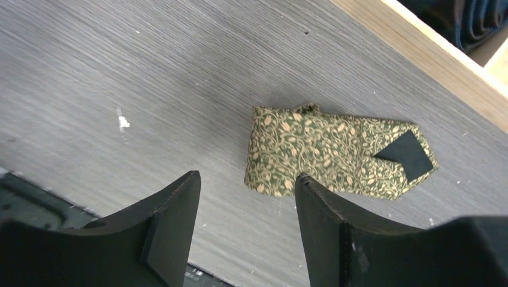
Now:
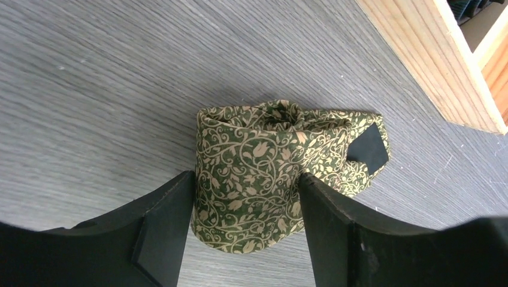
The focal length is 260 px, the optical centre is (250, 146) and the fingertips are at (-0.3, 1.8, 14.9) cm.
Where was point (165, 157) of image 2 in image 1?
[241, 138]
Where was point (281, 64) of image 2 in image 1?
[322, 83]
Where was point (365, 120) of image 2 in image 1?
[398, 127]
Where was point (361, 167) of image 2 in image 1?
[396, 166]
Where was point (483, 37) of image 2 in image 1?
[493, 54]
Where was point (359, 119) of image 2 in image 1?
[392, 126]
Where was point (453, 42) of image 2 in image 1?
[455, 59]
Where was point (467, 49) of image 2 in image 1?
[474, 64]
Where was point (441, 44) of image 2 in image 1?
[448, 62]
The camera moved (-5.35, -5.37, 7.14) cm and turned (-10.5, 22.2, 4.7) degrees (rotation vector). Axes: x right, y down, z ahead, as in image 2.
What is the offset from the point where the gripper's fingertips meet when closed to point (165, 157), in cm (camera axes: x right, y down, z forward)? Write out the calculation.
Same point in image 1: (241, 138)
Lens distortion: small
Without the rotation = (241, 138) rotated by (10.5, -22.2, -4.7) degrees = (129, 91)
Disparity in y = 91 − 157 = -66 px
Pixels from centre = 91 − 146 = -55 px
Depth = (focal length × move down − pixels from centre × move ahead) / disparity = (260 × (-5.37) − (-55) × 7.14) / (-66) = (-1396.2 − (-392.7)) / (-66) = -1003.5 / (-66) = 15.2 cm
Right of the camera = (x − centre x) × depth / focal length = (165 − 250) × 15.2 / 260 = -5.0 cm
Down from the camera = (y − centre y) × depth / focal length = (157 − 146) × 15.2 / 260 = 0.6 cm
Offset = (right, down, depth) − fingertips = (-5.0, 0.6, 15.2) − (-0.3, 1.8, 14.9) = (-4.7, -1.2, 0.3) cm
Between the fingers? maybe
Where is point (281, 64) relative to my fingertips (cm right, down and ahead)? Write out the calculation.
Same point in image 1: (322, 83)
Lens distortion: small
Without the rotation = (322, 83) rotated by (10.5, -22.2, -4.7) degrees = (213, 30)
Disparity in x = 213 − 281 = -68 px
Pixels from centre = 213 − 250 = -37 px
Depth = (focal length × move right − pixels from centre × move ahead) / disparity = (260 × (-5.35) − (-37) × 7.14) / (-68) = (-1391 − (-264.18)) / (-68) = -1126.82 / (-68) = 16.6 cm
Right of the camera = (x − centre x) × depth / focal length = (281 − 250) × 16.6 / 260 = 2.0 cm
Down from the camera = (y − centre y) × depth / focal length = (64 − 146) × 16.6 / 260 = -5.2 cm
Offset = (right, down, depth) − fingertips = (2.0, -5.2, 16.6) − (-0.3, 1.8, 14.9) = (2.3, -7.0, 1.7) cm
Between the fingers? no
